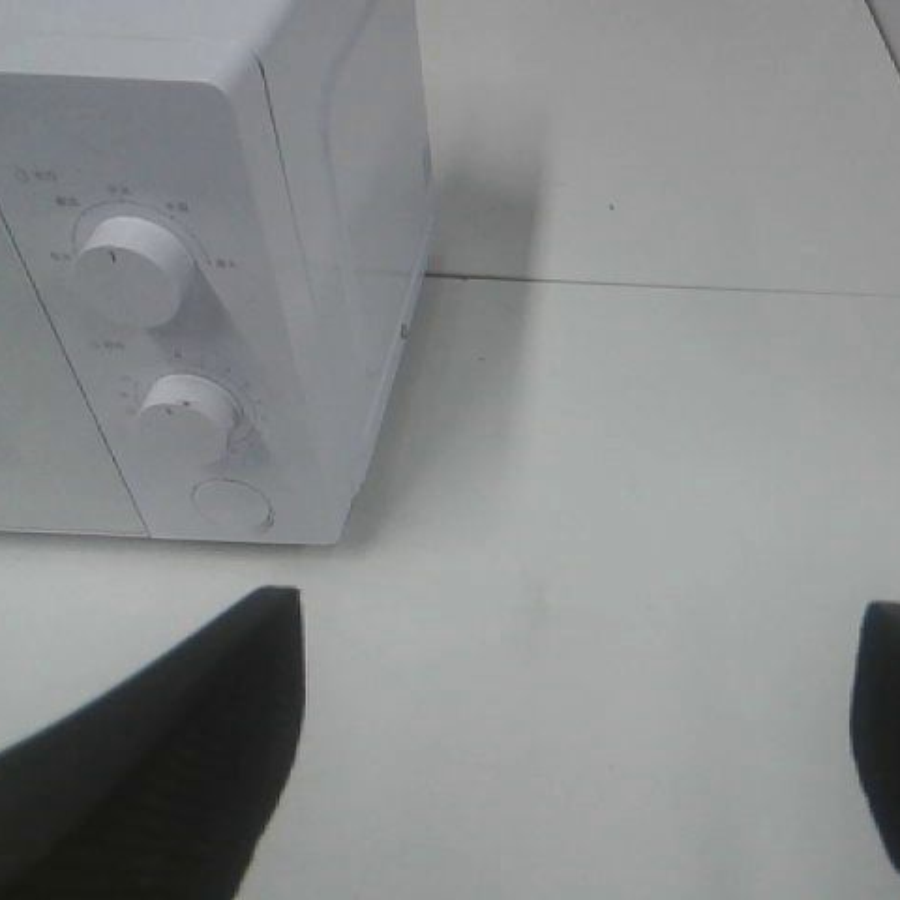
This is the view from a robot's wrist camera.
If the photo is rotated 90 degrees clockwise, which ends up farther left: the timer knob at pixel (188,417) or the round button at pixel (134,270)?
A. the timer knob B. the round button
A. the timer knob
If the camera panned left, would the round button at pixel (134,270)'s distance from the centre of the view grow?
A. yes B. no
B. no
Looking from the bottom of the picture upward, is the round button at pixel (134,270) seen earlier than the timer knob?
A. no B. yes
A. no
